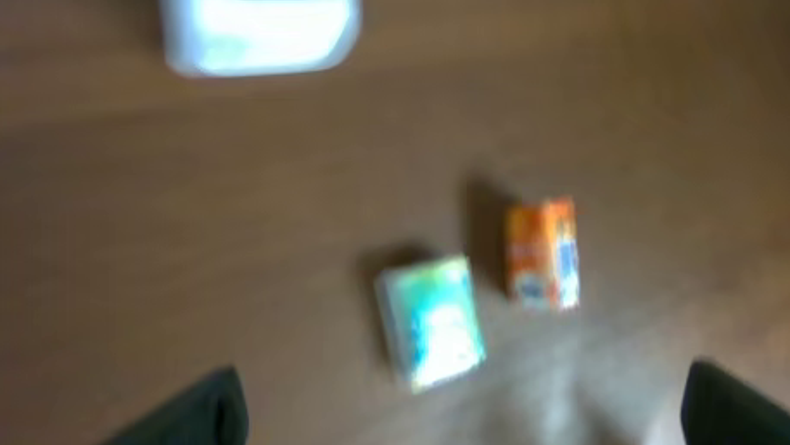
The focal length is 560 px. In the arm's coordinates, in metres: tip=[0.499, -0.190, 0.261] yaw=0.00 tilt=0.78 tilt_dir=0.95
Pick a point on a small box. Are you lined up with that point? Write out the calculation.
Small box: pixel (541, 246)
Going straight down, the gripper lands at: (231, 310)
Error right in the picture ≈ 0.195 m
Error up in the picture ≈ 0.044 m
Picture right, in the arm's axes = (cos(yaw), sin(yaw)) = (cos(0.00), sin(0.00)) = (1.000, 0.000)
Picture up, in the arm's axes = (-sin(yaw), cos(yaw)) = (0.000, 1.000)
Move = error right × picture right + error up × picture up = 0.195 × (1.000, 0.000) + 0.044 × (0.000, 1.000) = (0.195, 0.044) m
Target = tip + move = (0.499, -0.190) + (0.195, 0.044) = (0.694, -0.146) m
Length of the move = √(0.195² + 0.044²) = 0.200 m
Lined up (within 0.02 m)? 0.200 ≥ 0.02, so no
